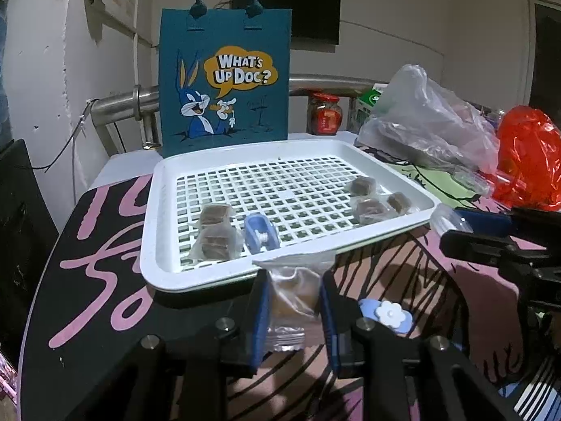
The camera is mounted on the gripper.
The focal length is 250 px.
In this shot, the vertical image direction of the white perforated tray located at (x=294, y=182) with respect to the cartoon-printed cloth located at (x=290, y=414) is up.
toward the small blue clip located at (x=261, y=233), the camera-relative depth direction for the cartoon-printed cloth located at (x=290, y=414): farther
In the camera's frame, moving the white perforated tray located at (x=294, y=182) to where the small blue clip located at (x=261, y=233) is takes 2.8 cm to the left, 5.9 cm down and 12.6 cm back.
